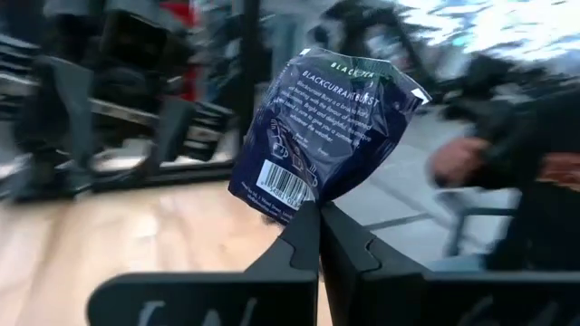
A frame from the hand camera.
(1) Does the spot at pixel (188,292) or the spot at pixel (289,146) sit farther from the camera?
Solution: The spot at pixel (289,146) is deeper.
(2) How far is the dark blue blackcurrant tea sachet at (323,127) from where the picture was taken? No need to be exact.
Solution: Roughly 4 inches from the viewpoint.
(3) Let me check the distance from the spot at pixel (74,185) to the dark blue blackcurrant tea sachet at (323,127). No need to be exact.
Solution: About 23 inches.
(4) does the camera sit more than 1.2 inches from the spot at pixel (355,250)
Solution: Yes
